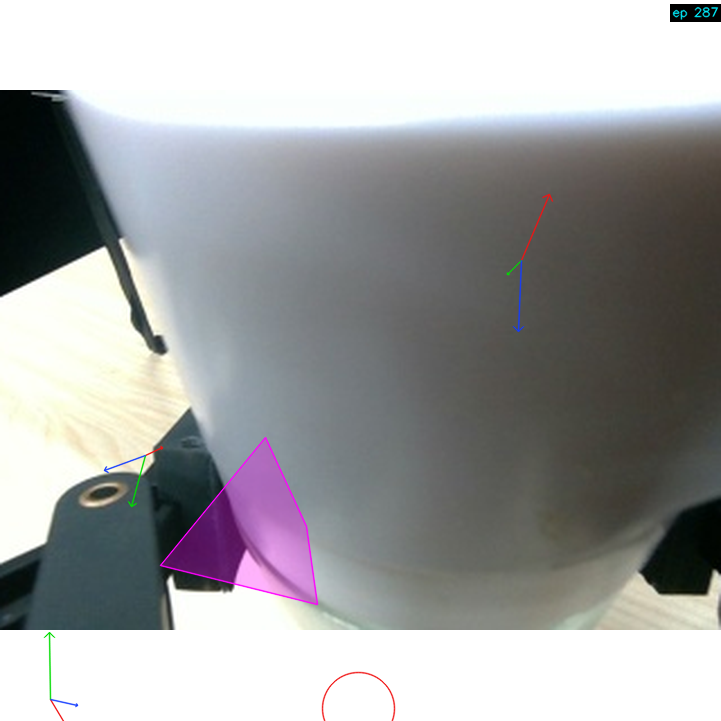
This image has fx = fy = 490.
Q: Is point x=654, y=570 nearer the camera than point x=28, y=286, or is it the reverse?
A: It's point x=654, y=570.
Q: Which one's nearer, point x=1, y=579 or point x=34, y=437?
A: The nearer one is point x=1, y=579.
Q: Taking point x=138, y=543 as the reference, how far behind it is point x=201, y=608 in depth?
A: About 185 millimeters further away.
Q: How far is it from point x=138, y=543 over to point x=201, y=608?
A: Estimated: 217 millimeters.
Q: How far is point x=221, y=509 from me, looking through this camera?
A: Point x=221, y=509 sits about 77 millimeters away.
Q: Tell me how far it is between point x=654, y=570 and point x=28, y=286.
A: Approximately 597 millimeters.
